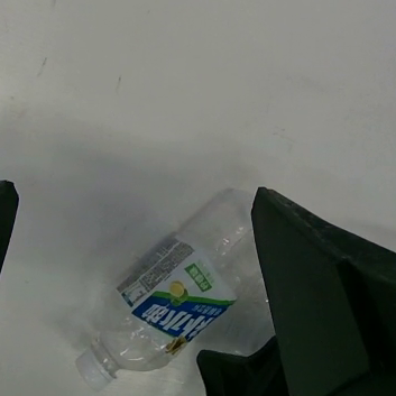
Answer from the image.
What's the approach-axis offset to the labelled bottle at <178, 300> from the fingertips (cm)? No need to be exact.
roughly 4 cm

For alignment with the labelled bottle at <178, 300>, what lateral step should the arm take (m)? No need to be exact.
right: 0.03 m

